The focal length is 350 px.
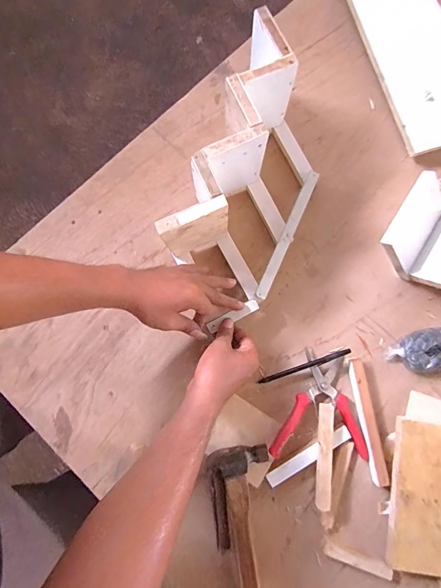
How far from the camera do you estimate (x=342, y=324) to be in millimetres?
592

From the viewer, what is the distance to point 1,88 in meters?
1.315

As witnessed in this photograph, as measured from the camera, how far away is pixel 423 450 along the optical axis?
53.8 centimetres

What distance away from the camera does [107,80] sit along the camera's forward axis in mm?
1344

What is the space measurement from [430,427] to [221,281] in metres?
0.376

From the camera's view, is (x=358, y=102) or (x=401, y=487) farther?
(x=358, y=102)

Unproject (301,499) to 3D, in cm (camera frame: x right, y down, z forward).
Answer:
(12.4, 30.6, 57.1)

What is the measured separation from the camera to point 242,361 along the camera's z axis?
489 millimetres

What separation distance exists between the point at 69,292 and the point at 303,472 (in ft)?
1.427

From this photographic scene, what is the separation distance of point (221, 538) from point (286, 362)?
0.860ft

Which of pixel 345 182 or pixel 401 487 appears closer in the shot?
pixel 401 487

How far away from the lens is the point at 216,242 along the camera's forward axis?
0.590 metres

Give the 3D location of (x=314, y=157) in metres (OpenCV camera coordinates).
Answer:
(0.169, -0.245, 0.608)

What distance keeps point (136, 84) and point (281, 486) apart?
144.6 cm

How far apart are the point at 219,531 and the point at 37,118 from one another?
1468mm

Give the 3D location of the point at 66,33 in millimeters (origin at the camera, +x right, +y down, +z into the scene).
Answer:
(-614, -1040, 1316)

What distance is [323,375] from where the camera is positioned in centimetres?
57.7

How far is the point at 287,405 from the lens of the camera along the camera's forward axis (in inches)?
22.78

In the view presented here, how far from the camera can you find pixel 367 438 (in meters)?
0.569

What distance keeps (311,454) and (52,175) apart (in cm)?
131.2
